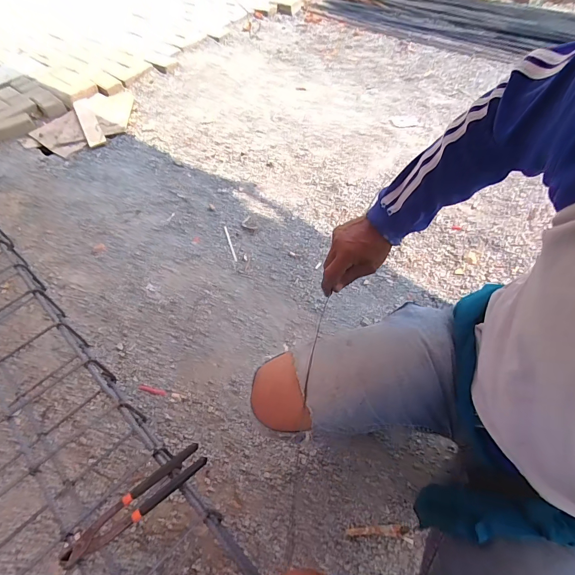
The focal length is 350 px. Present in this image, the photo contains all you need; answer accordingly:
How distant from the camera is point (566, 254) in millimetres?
224

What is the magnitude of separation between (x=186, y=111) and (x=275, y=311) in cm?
125.8

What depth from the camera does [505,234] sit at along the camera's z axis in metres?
1.127

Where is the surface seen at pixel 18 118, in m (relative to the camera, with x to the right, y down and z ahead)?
(-1.347, -0.847, 1.744)

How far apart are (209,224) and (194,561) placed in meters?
0.972

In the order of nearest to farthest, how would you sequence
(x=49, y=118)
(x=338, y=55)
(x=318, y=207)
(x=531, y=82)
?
1. (x=531, y=82)
2. (x=318, y=207)
3. (x=49, y=118)
4. (x=338, y=55)

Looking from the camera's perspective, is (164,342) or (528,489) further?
(164,342)

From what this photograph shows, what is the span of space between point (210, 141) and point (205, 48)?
2.797ft

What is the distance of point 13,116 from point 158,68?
77.6cm

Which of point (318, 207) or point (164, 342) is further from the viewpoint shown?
point (318, 207)

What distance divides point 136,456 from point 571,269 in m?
0.908

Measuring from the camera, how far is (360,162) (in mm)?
1444

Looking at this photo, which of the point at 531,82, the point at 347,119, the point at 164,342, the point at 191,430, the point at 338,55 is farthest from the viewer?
the point at 338,55

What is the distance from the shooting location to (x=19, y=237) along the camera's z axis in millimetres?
1323

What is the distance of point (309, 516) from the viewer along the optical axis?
0.713 meters

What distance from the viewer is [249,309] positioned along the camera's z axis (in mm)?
1033

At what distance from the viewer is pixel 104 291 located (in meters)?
1.132

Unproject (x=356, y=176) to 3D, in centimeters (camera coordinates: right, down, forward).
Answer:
(27.2, -44.0, 138.2)

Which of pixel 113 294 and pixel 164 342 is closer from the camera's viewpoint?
pixel 164 342

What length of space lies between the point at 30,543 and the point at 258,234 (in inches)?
38.81

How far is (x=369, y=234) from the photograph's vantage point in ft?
1.592

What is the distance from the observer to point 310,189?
1350 millimetres

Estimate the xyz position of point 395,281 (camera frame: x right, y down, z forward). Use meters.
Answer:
(0.326, -0.019, 1.054)
